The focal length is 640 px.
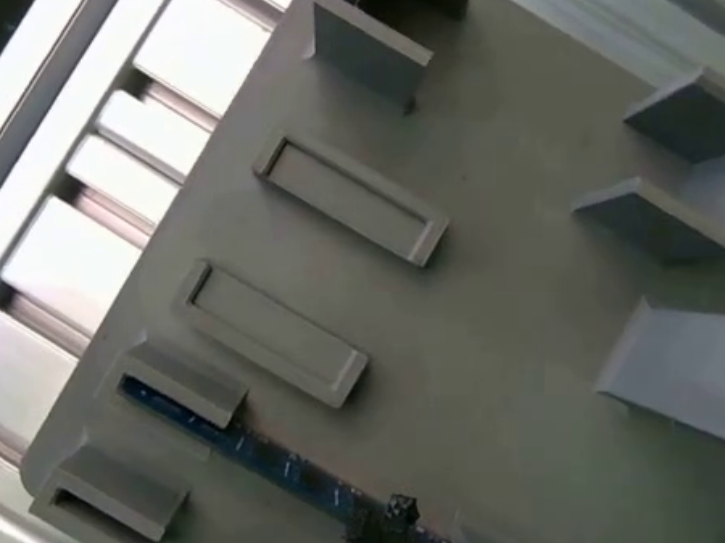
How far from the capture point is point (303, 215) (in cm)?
19.4

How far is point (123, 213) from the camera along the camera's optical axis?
0.653 ft

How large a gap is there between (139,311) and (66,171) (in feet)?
0.169

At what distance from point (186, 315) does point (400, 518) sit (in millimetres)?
81

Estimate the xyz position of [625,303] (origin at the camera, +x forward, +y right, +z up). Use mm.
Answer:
(201, 82, -10)

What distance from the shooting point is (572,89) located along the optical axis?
200mm

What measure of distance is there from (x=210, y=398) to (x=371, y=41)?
103 millimetres

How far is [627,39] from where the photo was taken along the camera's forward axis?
207mm

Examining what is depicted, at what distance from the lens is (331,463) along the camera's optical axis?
0.642ft

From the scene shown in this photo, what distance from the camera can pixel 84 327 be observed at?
19.7 centimetres

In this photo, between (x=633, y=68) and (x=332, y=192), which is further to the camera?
(x=633, y=68)

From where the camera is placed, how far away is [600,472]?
201 millimetres

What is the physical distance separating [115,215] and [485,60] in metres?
0.125

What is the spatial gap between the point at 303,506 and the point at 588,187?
0.132 meters

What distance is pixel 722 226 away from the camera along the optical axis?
0.561 ft

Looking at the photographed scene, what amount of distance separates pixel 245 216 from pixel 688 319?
12.9cm

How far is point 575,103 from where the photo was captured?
200mm

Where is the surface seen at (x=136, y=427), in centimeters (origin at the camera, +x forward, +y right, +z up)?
(19.2, -6.9, -4.8)

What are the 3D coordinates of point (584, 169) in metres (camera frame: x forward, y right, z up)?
(0.200, 0.068, 0.031)
